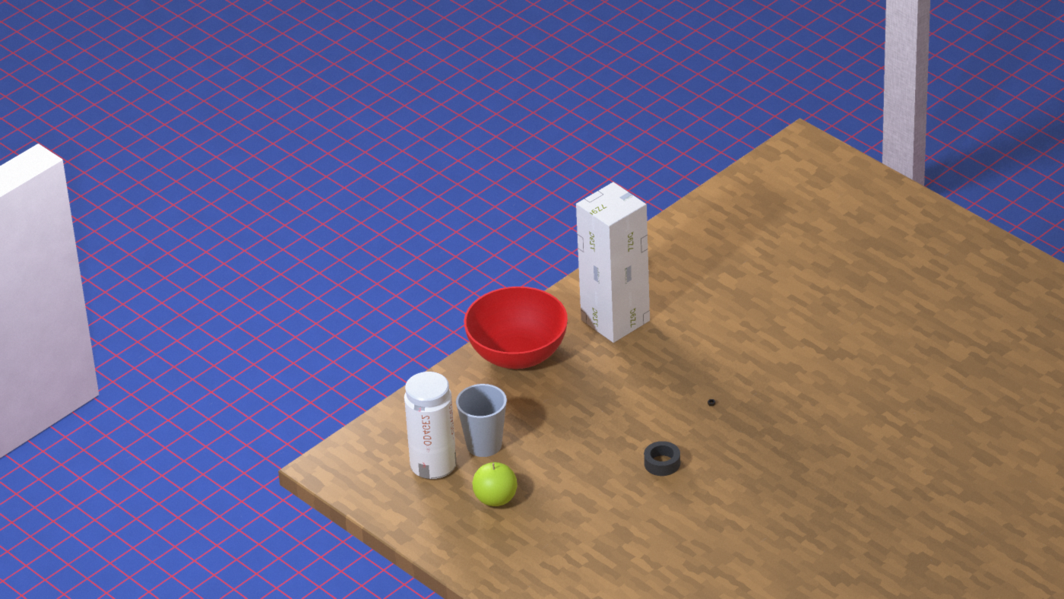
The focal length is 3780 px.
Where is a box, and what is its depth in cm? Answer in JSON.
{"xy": [613, 261], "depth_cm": 520.5}
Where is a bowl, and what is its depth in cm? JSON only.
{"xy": [516, 326], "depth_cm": 531.7}
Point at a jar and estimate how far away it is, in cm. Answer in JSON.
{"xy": [430, 425], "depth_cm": 502.7}
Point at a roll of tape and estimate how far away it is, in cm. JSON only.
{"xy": [662, 451], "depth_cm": 510.8}
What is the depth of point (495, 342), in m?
5.299
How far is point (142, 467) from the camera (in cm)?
652.5
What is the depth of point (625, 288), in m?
5.252
